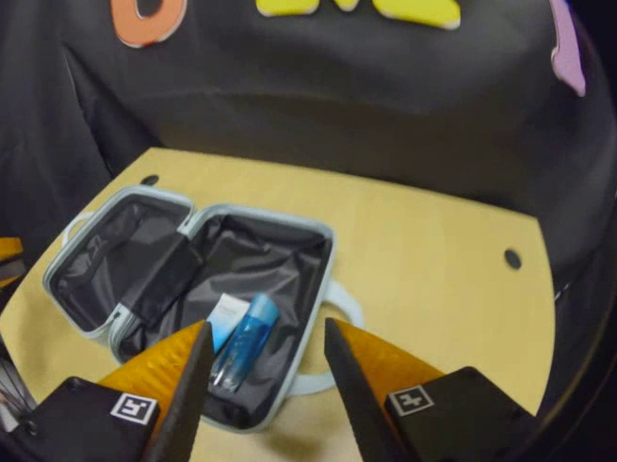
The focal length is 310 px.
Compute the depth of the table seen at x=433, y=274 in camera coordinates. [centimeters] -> The camera is 46.8 centimeters from the table seen at x=433, y=274.
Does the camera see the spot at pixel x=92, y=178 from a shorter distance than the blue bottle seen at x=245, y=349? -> No.
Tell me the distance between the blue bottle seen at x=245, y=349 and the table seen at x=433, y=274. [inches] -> Around 12.5 inches, point to point.
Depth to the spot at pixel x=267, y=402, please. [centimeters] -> Its depth is about 29.1 centimeters.
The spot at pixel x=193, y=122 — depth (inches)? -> Estimated at 25.5 inches.
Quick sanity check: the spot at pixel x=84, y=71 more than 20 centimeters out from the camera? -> Yes.
